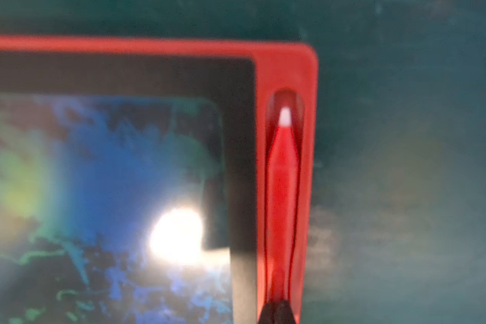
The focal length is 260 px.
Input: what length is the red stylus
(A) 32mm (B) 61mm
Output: B
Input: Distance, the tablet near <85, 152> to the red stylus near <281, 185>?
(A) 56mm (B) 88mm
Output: A
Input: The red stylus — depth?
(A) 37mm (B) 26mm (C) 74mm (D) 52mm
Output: C
